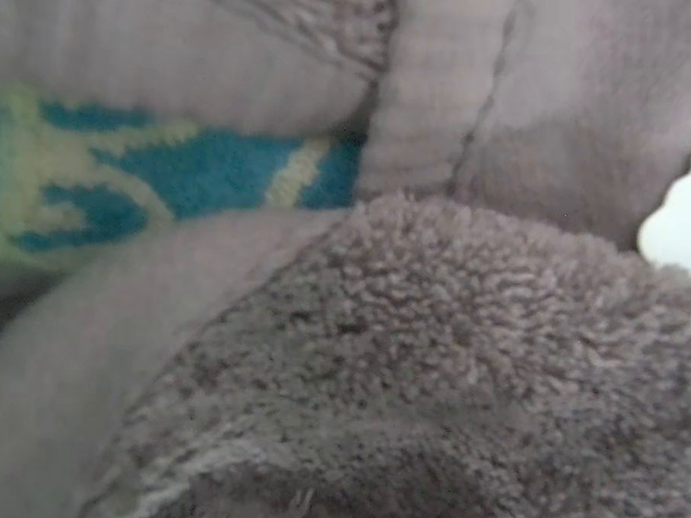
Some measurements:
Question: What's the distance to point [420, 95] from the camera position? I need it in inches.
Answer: 3.0

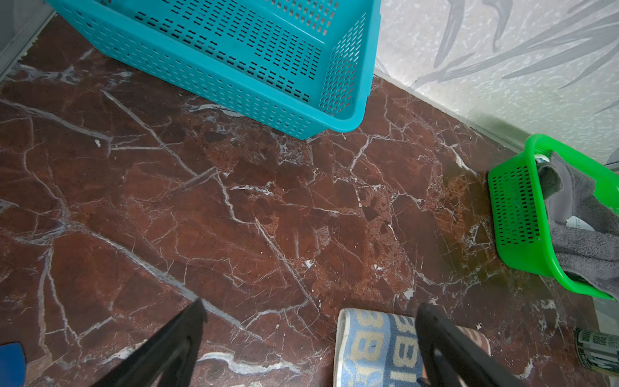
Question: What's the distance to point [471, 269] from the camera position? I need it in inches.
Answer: 15.8

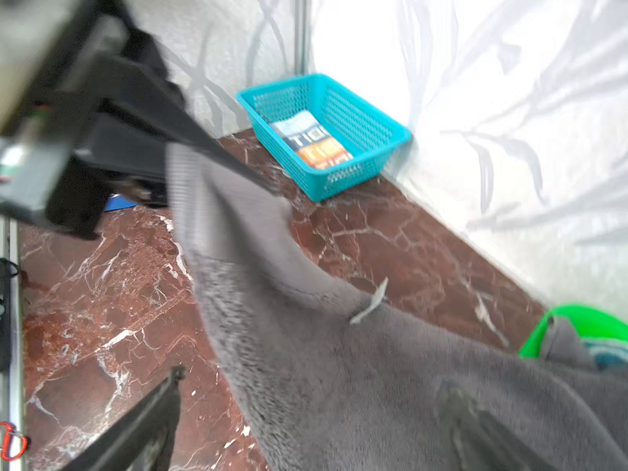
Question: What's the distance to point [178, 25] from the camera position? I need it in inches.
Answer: 22.2

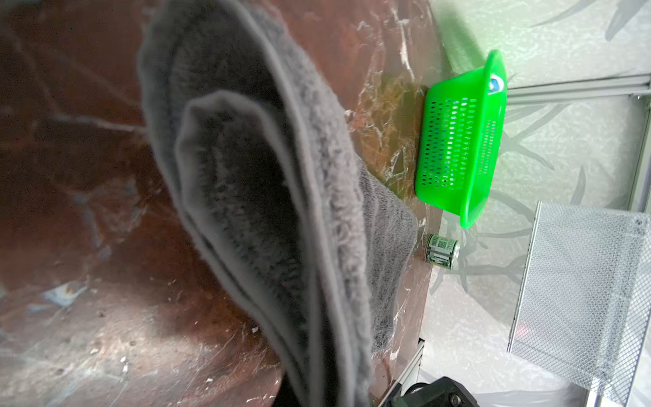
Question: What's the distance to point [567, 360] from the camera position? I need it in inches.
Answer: 20.5

